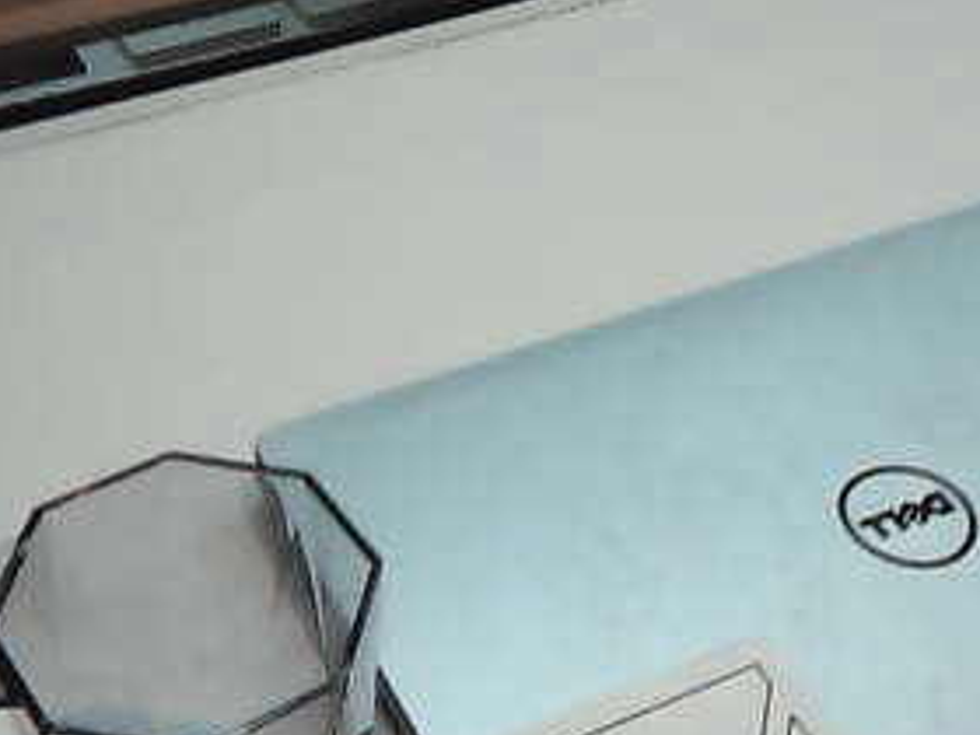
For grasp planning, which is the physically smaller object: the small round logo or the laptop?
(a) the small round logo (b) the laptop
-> (a)
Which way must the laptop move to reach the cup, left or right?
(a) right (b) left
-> (b)
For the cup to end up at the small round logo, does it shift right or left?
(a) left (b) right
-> (b)
